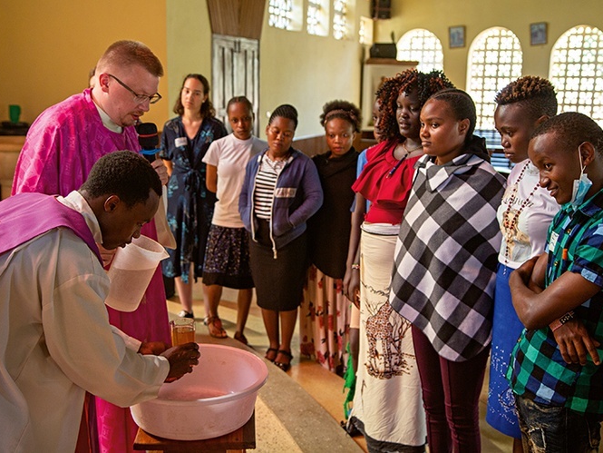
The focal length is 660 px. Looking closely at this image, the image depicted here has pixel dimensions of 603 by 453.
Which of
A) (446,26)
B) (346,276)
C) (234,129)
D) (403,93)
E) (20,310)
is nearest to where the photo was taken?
(20,310)

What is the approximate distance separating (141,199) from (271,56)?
7.67 metres

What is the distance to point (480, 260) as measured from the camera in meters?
2.24

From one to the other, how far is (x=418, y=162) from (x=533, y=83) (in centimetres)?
50

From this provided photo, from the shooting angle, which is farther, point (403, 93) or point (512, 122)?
point (403, 93)

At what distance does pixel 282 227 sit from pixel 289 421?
3.60ft

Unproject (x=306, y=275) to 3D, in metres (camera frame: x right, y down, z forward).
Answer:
(0.03, 0.29, 3.95)

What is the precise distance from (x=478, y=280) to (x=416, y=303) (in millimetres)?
244

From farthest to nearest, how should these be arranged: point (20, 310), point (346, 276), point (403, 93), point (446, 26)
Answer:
1. point (446, 26)
2. point (346, 276)
3. point (403, 93)
4. point (20, 310)

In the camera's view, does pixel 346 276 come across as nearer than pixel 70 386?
No

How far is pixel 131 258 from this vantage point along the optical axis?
72.6 inches

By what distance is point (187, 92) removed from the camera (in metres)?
4.15

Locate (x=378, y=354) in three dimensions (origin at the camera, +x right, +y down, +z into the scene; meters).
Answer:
(0.31, 0.52, 2.70)

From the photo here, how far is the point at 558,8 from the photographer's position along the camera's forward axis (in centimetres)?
1194

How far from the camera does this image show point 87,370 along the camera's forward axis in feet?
4.77

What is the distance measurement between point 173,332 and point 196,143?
2.51m

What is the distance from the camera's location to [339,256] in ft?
12.3

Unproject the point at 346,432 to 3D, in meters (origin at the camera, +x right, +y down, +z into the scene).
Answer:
(0.21, 0.95, 3.04)

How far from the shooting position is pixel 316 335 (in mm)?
4028

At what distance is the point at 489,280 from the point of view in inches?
88.2

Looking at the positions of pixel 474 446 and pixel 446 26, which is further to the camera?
pixel 446 26

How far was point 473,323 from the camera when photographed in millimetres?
2238

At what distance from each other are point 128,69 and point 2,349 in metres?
1.09
